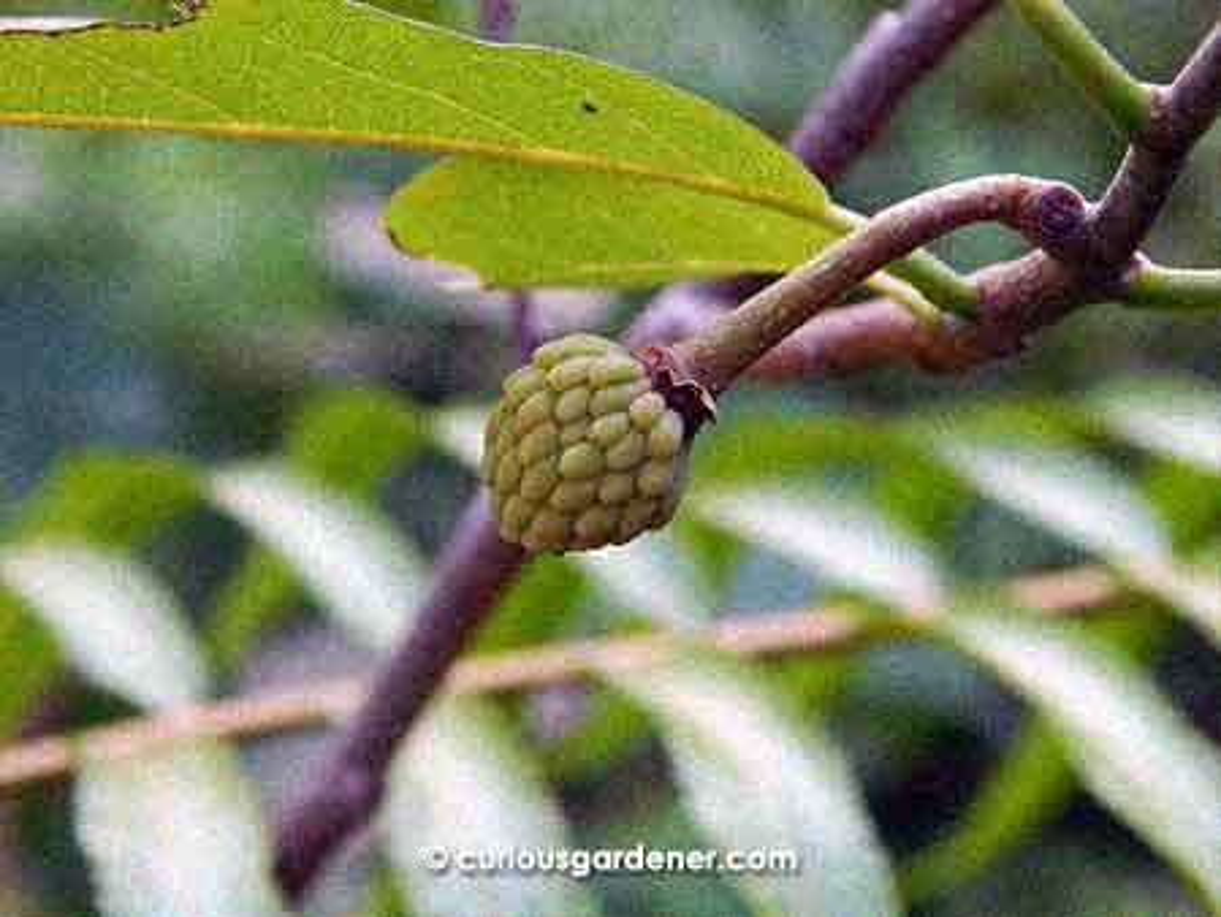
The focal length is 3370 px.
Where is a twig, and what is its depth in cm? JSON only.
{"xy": [856, 264], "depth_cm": 29.6}
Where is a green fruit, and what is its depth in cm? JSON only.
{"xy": [582, 449], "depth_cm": 31.4}
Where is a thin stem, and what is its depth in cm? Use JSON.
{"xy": [394, 698], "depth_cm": 42.5}
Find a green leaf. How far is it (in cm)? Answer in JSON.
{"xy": [587, 229], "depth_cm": 35.4}
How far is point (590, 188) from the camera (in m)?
0.35
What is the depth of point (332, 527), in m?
0.50
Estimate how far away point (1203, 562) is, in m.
0.49
